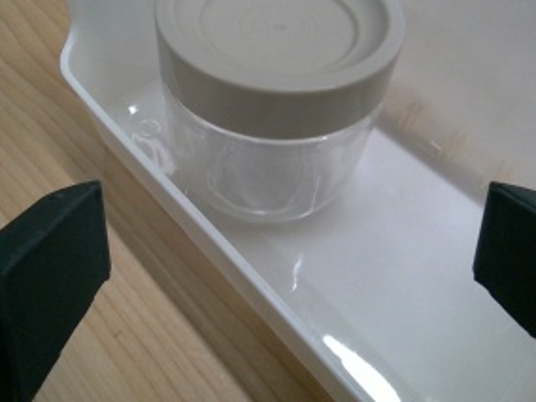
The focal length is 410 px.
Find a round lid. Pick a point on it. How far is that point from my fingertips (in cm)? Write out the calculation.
Where the fingertips would meet: pixel (286, 199), depth ≈ 11.2 cm
Round lid: pixel (280, 25), depth ≈ 13.4 cm
Forward = object depth − fingertip depth = 13.4 − 11.2 = 2.2 cm
Right of the fingertips ≈ 0.0 cm
Down from the fingertips ≈ -5.6 cm
Straight-line distance = √(forward² + right² + down²) = √(2.2² + 0.0² + (-5.6)²) = 6.0 cm
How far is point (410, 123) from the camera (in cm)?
21.2
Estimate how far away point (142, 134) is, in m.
0.214
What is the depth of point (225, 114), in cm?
11.7
